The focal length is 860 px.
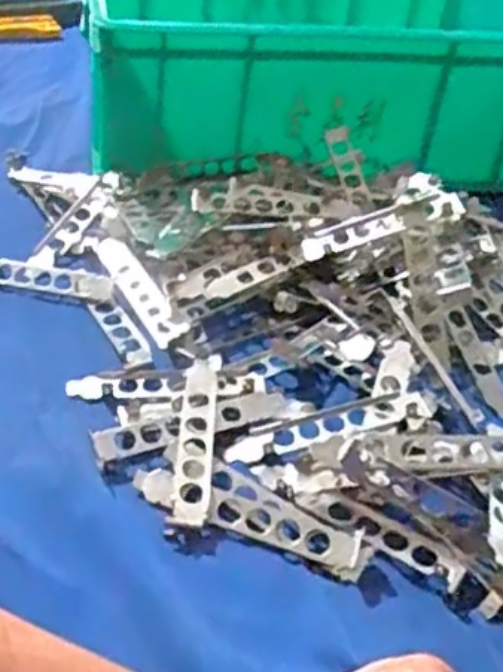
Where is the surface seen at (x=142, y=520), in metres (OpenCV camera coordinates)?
(-0.058, 0.096, 0.463)

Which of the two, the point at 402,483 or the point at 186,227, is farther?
the point at 186,227

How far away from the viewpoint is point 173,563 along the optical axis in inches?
17.58

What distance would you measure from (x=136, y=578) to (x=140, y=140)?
41.2 cm

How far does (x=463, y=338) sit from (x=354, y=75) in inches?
9.53

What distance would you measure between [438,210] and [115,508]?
30.9 cm

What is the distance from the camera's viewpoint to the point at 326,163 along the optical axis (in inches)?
27.78

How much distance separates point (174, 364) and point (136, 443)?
0.075 meters

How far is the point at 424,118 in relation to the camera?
72.5 centimetres

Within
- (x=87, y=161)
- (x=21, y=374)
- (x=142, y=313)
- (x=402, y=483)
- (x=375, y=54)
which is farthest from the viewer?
(x=87, y=161)

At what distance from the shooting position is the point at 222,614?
1.411 feet

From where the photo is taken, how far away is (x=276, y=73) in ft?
2.227

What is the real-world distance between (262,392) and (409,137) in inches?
12.26

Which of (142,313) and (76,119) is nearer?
(142,313)

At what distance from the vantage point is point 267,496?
47.7 cm

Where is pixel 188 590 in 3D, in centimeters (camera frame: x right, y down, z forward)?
(-3.2, 12.3, 43.7)

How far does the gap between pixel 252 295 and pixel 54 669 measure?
0.353 metres

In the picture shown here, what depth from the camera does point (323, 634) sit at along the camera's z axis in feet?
1.404

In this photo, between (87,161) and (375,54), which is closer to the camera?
(375,54)

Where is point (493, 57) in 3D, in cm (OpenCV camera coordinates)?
(19.3, -22.4, 69.5)

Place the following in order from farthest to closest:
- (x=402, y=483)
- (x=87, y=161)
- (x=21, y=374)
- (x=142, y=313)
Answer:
(x=87, y=161), (x=142, y=313), (x=21, y=374), (x=402, y=483)

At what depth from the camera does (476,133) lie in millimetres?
746

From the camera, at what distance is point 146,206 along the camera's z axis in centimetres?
66.8
